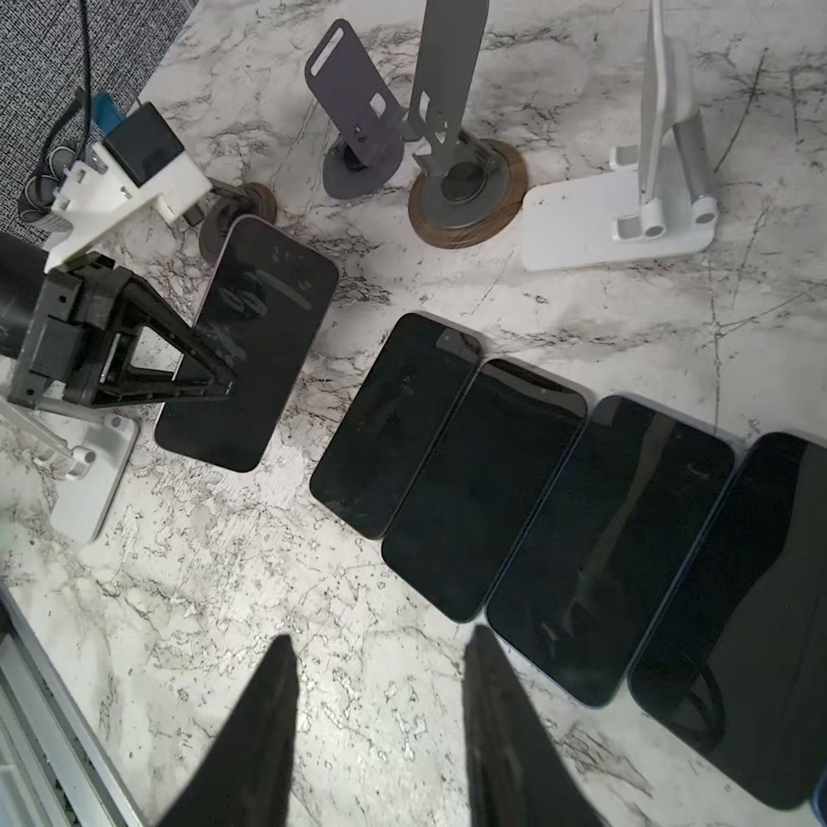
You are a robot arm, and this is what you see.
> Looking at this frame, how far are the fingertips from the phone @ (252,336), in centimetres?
22.8 cm
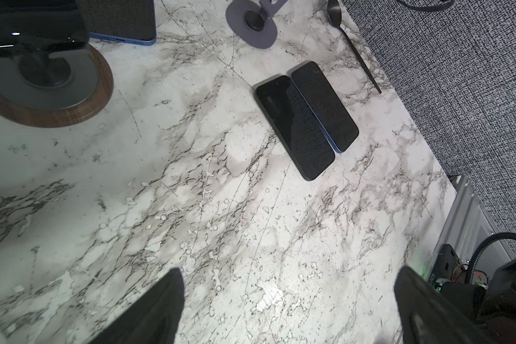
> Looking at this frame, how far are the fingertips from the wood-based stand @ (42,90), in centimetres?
26.1 cm
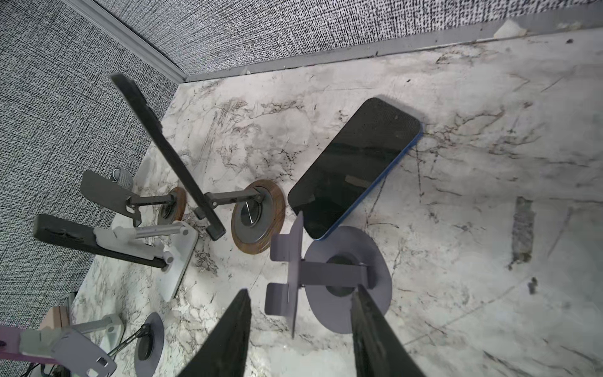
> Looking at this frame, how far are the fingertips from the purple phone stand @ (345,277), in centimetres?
8.8 cm
